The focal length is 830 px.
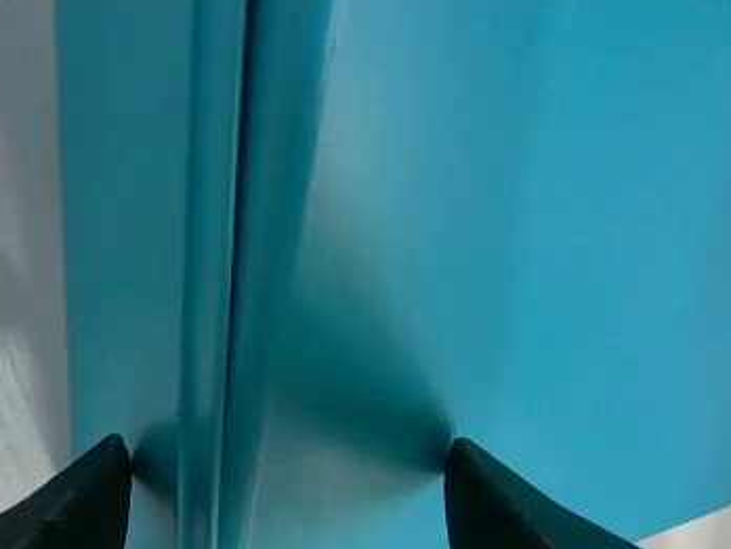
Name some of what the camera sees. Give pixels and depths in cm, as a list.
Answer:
- plate [597, 224]: 14.0 cm
- box [576, 160]: 13.0 cm

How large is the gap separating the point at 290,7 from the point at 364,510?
3.14 inches

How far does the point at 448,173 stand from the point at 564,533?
0.161 feet

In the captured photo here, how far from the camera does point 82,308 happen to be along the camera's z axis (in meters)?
0.149

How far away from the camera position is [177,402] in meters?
0.115

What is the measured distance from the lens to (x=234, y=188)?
0.101 m

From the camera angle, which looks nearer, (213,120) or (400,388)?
(213,120)

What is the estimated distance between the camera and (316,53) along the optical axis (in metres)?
0.094

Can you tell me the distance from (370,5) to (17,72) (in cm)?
7.6

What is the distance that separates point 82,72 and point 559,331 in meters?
0.089

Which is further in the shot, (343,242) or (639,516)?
(639,516)

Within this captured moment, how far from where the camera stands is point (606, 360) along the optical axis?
0.520 ft

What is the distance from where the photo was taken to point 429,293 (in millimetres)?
121

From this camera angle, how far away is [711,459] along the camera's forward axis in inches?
8.17

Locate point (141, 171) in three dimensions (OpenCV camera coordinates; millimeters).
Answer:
(-31, -14, 113)

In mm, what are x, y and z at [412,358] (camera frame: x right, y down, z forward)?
(7, 13, 125)

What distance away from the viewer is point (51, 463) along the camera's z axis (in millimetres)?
174

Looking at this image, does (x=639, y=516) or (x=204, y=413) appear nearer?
(x=204, y=413)
